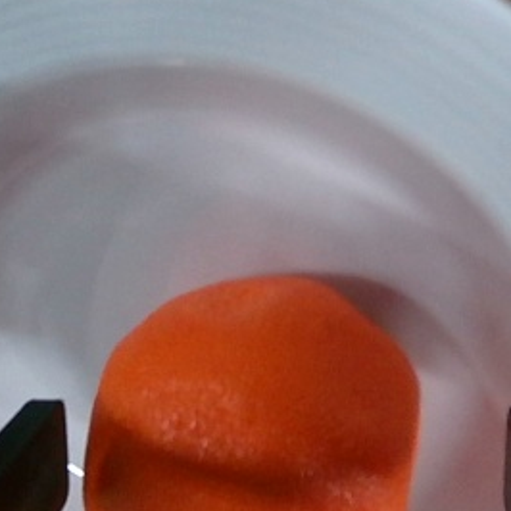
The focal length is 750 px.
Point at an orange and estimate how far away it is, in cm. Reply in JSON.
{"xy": [254, 438], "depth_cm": 13.0}
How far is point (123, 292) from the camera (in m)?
0.181
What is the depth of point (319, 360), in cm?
13.9
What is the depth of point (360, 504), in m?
0.132
